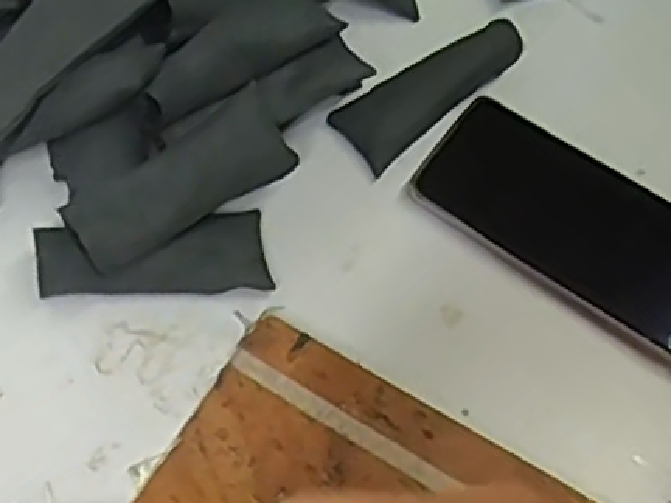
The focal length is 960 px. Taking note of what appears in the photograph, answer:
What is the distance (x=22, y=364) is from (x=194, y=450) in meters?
0.09

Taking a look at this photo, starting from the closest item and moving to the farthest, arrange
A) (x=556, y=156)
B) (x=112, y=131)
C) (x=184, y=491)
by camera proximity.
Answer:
(x=184, y=491) < (x=112, y=131) < (x=556, y=156)

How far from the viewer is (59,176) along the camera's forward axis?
17.57 inches

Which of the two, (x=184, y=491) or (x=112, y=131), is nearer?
(x=184, y=491)

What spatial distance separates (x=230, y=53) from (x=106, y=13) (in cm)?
5.7

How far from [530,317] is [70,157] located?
9.07 inches

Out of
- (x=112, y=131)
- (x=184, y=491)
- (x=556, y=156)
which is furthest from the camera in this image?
(x=556, y=156)

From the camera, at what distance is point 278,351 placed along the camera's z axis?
16.69 inches

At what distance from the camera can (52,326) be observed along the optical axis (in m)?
0.43

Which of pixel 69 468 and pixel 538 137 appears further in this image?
pixel 538 137

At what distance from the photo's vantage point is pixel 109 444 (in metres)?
0.41

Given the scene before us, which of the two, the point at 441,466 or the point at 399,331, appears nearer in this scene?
the point at 441,466

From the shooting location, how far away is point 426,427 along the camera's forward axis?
0.41 meters

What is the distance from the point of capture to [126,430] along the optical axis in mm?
413

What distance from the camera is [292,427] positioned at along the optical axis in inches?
16.06

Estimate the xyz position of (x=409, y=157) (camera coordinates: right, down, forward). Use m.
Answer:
(0.038, -0.048, 0.494)

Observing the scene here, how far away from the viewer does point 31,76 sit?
407 millimetres

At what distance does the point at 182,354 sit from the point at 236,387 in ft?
0.11

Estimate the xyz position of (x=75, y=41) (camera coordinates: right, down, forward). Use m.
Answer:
(-0.113, -0.091, 0.412)

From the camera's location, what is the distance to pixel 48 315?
1.422 feet

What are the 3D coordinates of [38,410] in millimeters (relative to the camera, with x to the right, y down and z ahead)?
(-130, 69, 414)

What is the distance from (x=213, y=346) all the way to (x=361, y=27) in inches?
7.90

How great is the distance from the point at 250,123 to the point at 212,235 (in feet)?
0.18
